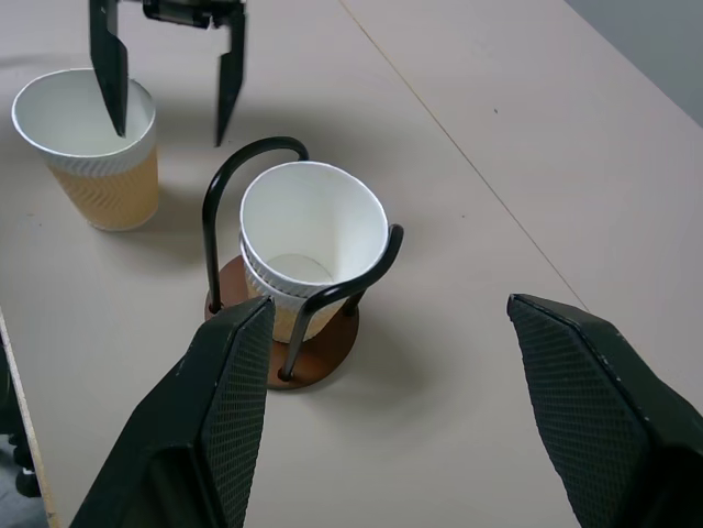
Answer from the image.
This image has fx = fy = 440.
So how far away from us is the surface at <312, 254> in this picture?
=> Roughly 273 millimeters from the viewpoint.
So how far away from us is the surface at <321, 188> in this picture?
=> Roughly 236 millimeters from the viewpoint.
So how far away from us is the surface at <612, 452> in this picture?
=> Roughly 66 millimeters from the viewpoint.
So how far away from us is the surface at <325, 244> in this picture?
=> Roughly 265 millimeters from the viewpoint.
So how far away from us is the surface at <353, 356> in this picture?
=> Roughly 302 millimeters from the viewpoint.
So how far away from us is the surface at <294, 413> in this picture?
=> Roughly 276 millimeters from the viewpoint.
